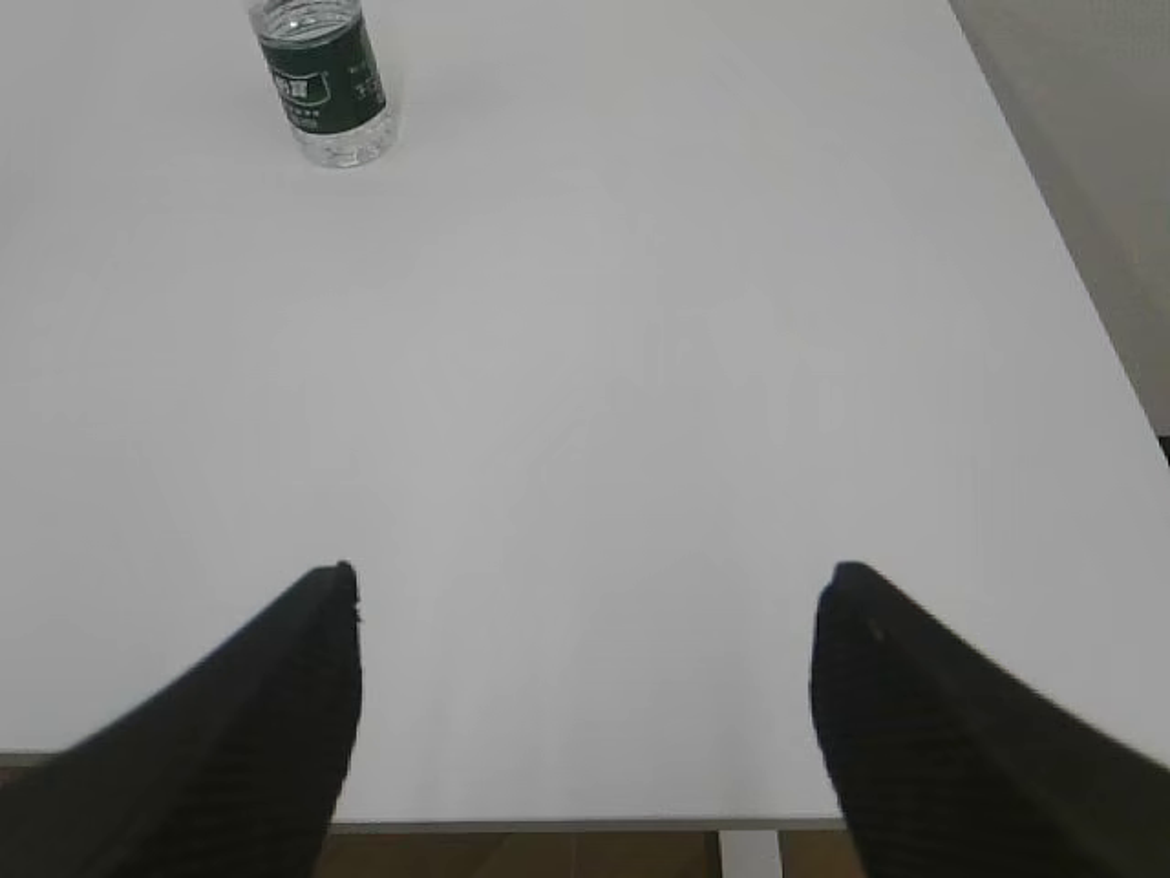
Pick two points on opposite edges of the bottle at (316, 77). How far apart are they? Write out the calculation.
Real span ≈ 5.6 cm
Endpoints: (278, 91), (373, 58)
Apparent span = √((373 − 278)² + (91 − 58)²) = 101 px
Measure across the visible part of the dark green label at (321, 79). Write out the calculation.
Real span ≈ 5.6 cm
Endpoints: (278, 92), (375, 64)
Apparent span = √((375 − 278)² + (92 − 64)²) = 101 px
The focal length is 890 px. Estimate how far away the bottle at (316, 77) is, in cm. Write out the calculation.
Depth = focal length × real span / apparent span = 890 × 5.6 / 101 = 49.3 cm
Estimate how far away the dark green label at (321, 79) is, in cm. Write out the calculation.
Depth = focal length × real span / apparent span = 890 × 5.6 / 101 = 49.3 cm
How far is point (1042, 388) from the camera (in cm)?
42.3
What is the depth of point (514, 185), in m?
0.526
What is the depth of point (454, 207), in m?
0.515
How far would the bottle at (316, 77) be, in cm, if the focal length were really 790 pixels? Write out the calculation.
Depth = focal length × real span / apparent span = 790 × 5.6 / 101 = 43.8 cm
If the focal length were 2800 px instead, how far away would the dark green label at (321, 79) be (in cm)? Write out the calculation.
Depth = focal length × real span / apparent span = 2800 × 5.6 / 101 = 155.2 cm
